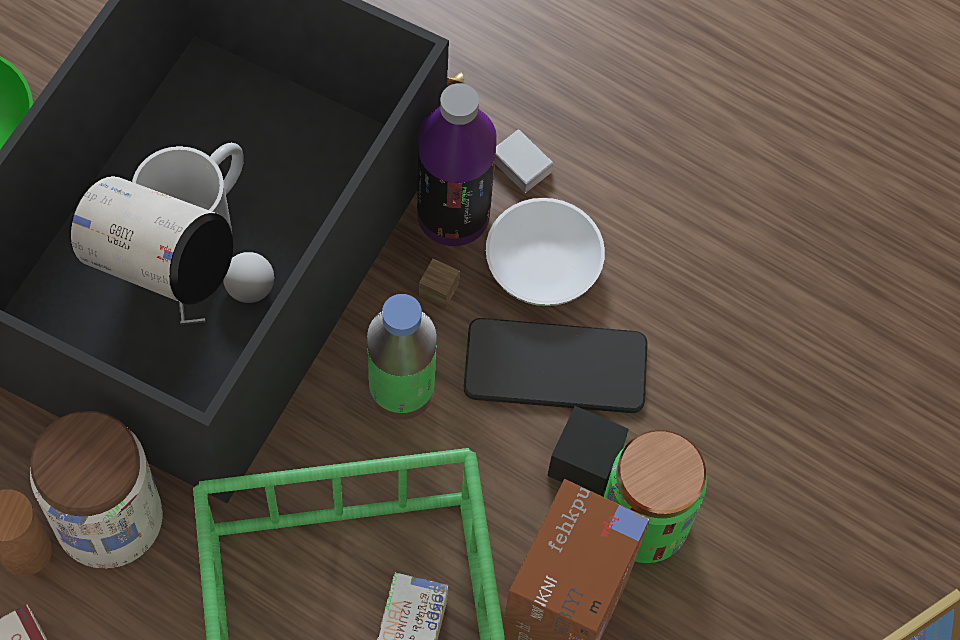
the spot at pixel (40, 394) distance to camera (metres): 1.53
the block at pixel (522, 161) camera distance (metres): 1.66
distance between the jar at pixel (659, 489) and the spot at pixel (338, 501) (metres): 0.26
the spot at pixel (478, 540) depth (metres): 1.42
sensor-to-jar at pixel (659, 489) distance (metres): 1.43
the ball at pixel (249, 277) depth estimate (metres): 1.58
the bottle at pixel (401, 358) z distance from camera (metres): 1.47
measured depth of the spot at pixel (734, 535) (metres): 1.55
